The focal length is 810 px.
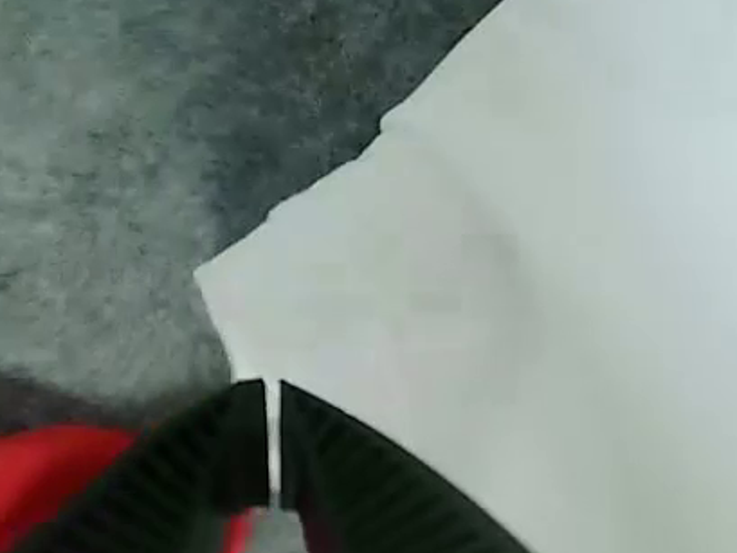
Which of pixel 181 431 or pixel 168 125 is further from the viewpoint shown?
pixel 168 125

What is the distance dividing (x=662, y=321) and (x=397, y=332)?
5.7 centimetres

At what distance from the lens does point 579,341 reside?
6.90 inches

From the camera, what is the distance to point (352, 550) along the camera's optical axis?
9.5cm

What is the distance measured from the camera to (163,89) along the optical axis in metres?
0.18

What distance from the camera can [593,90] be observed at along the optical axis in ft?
0.57

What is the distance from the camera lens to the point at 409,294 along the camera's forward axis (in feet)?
0.57

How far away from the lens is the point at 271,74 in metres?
0.18

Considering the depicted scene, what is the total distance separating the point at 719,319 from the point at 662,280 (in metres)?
0.01

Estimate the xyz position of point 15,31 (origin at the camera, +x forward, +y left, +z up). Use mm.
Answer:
(181, 80, 56)

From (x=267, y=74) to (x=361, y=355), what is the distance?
6.6cm

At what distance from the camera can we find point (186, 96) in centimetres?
18.1

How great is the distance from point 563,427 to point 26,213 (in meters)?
0.13

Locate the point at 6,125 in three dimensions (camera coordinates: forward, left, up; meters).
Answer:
(0.183, 0.084, 0.035)

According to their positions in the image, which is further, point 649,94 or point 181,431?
point 649,94

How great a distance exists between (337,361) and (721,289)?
3.28 inches

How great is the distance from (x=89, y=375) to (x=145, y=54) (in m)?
0.08

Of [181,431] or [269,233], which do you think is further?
[269,233]

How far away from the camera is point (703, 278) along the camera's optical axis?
7.07 inches

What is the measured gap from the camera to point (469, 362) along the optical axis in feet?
0.58

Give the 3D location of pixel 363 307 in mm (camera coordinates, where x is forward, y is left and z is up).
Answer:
(176, 1, -7)
